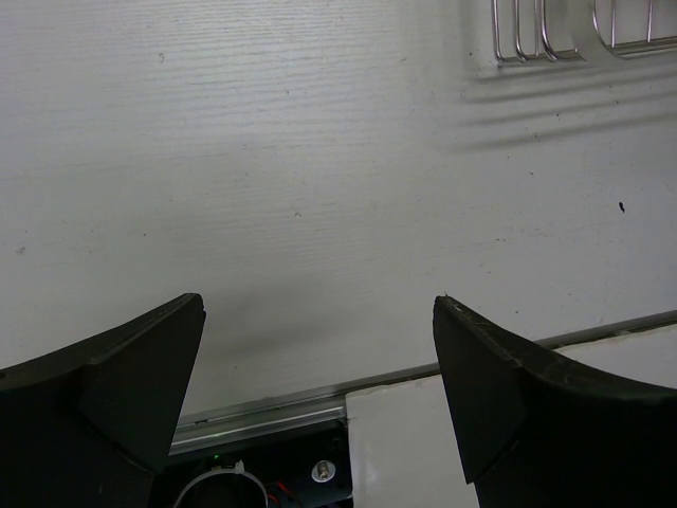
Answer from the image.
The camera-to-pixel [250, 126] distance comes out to 26 cm.
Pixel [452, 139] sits 29 cm from the camera.
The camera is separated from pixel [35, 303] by 26 cm.
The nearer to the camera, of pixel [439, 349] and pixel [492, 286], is pixel [439, 349].
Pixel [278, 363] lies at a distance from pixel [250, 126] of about 17 cm.
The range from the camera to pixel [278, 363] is 30 cm.
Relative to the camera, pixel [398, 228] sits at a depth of 30 cm.
